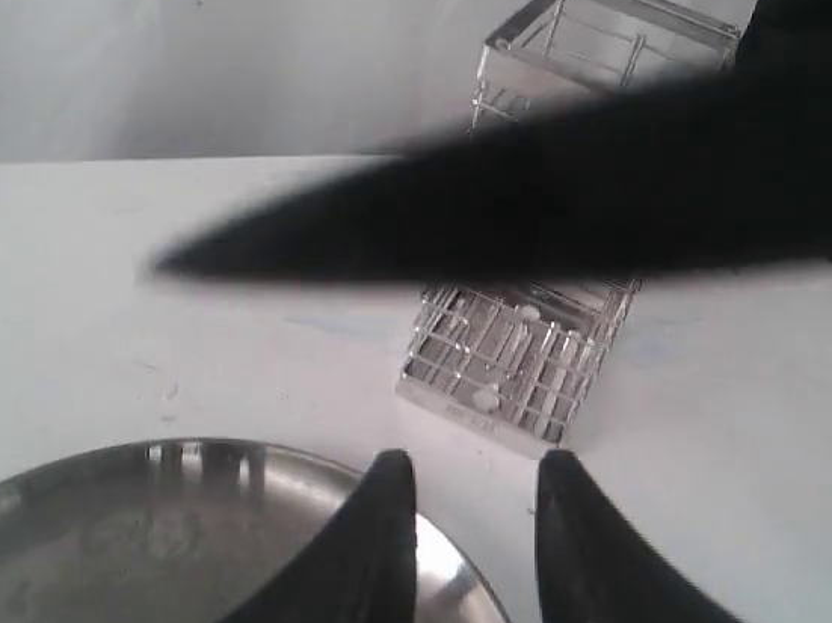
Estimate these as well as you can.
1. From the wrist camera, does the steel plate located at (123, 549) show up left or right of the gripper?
left
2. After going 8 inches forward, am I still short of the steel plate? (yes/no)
no
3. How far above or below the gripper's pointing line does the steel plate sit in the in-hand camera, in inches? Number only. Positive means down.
5
